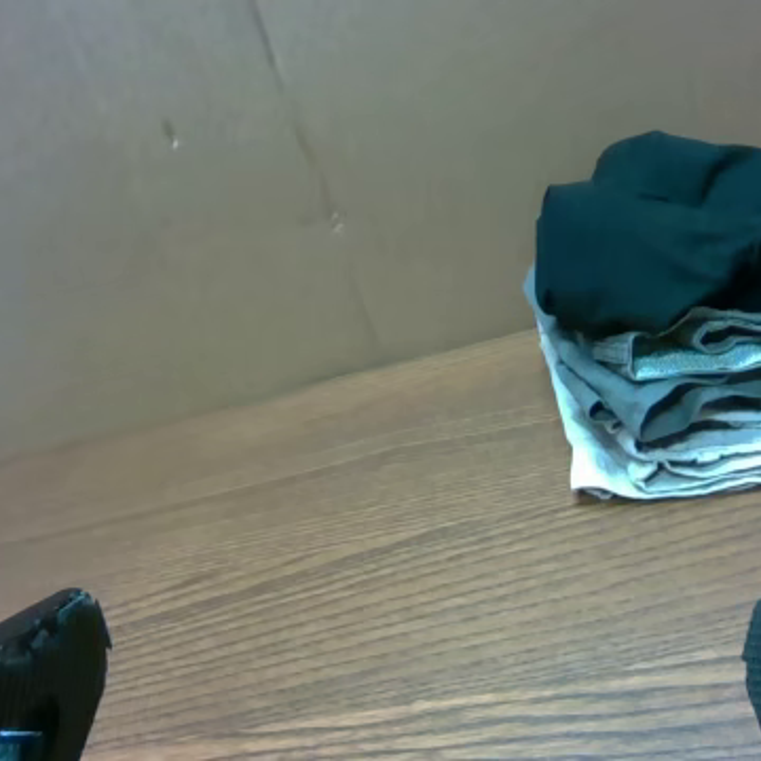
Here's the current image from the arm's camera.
Operator: Which way is the black garment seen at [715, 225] from the fingertips, left or right, and how far?
Robot: right: 0.148 metres
Operator: How far ahead along the tool axis is the black garment from the TCP?
Robot: about 0.284 metres
